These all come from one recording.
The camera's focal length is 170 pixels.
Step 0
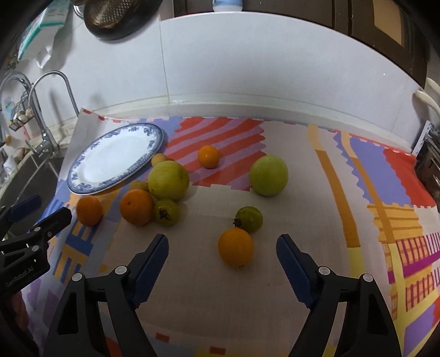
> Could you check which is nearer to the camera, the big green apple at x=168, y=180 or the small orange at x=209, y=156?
the big green apple
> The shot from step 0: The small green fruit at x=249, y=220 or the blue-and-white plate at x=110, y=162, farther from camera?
the blue-and-white plate
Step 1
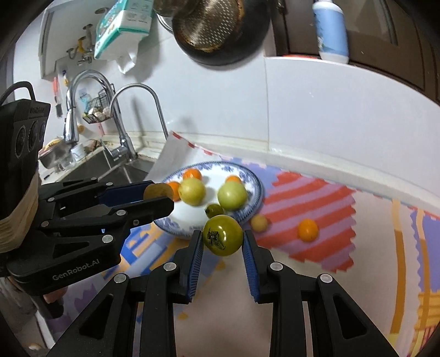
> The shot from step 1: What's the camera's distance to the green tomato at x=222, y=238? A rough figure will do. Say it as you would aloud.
one hundred three millimetres
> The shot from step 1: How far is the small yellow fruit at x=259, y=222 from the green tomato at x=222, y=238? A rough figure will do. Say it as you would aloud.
one hundred forty-seven millimetres
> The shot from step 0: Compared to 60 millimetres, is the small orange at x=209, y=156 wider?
no
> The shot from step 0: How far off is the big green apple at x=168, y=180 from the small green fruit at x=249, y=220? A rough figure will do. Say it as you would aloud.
ninety-four millimetres
